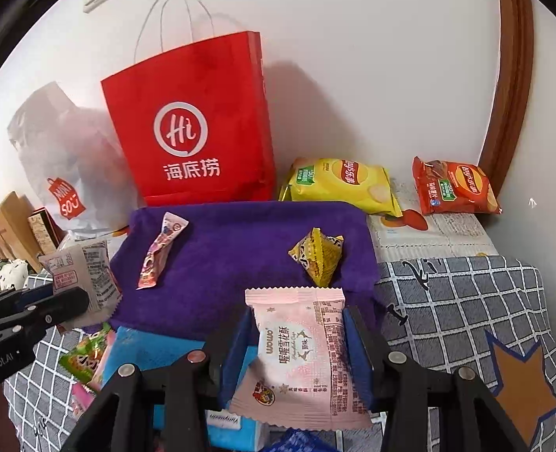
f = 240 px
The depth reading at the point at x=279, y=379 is 8 centimeters.
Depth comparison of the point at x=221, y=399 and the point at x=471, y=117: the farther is the point at x=471, y=117.
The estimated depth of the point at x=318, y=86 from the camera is 36 centimeters.
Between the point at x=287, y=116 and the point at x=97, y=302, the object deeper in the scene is the point at x=287, y=116.
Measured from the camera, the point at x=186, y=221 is 35 centimeters away.
